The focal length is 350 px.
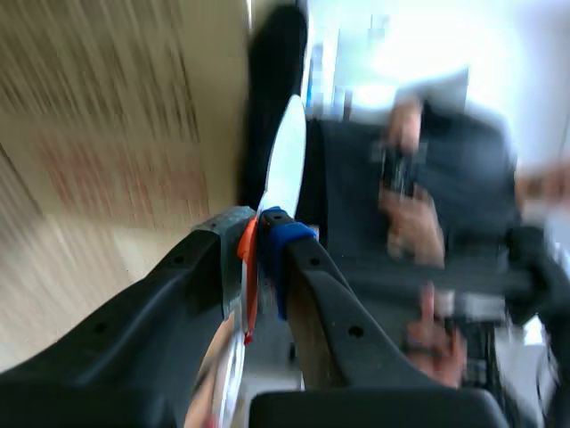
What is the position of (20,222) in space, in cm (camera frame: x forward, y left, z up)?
(14.9, 11.7, -0.5)

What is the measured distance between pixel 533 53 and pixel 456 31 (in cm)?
52.4

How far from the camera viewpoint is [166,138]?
115 mm

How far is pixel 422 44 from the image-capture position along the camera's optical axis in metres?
2.342

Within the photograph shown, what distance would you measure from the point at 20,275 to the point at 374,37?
2.592 meters

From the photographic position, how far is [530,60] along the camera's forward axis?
2269mm

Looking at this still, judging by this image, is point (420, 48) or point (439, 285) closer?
point (439, 285)

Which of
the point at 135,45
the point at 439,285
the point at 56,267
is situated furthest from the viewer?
the point at 439,285

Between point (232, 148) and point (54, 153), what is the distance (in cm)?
7.1

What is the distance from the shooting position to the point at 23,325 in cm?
15.8

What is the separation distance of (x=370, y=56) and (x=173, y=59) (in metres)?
2.731

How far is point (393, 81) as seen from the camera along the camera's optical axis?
2747mm

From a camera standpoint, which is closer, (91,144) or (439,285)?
(91,144)

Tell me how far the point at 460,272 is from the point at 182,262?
0.803 metres

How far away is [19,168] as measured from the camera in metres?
0.136

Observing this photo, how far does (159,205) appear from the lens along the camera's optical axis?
13.9cm

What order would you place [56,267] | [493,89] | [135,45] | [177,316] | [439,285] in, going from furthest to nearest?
1. [493,89]
2. [439,285]
3. [56,267]
4. [135,45]
5. [177,316]

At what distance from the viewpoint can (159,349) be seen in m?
0.066

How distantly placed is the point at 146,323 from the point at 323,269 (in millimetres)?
38

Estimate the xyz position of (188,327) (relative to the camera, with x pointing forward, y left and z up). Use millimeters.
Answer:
(78, 23, -26)

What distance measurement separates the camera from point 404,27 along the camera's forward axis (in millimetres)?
2298

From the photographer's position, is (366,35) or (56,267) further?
(366,35)

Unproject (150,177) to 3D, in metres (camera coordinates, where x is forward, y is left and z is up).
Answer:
(0.129, 0.052, 0.013)
